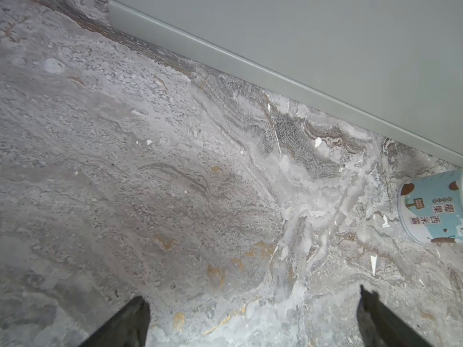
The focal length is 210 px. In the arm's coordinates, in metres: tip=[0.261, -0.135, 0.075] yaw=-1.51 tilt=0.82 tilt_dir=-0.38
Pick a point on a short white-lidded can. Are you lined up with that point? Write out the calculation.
Short white-lidded can: at (448, 205)
Where the gripper would land, going straight down: (210, 283)
Offset right in the picture ≈ 0.225 m
Offset up in the picture ≈ 0.058 m
Picture right, in the arm's axes = (cos(yaw), sin(yaw)) = (cos(-1.51), sin(-1.51)) = (0.061, -0.998)
Picture up, in the arm's axes = (-sin(yaw), cos(yaw)) = (0.998, 0.061)
Move = offset right × picture right + offset up × picture up = 0.225 × (0.061, -0.998) + 0.058 × (0.998, 0.061) = (0.072, -0.221) m
Target = tip + move = (0.261, -0.135) + (0.072, -0.221) = (0.333, -0.356) m
Distance to move = √(0.072² + (-0.221)²) = 0.232 m
Lined up (within 0.02 m)? 0.232 ≥ 0.02, so no
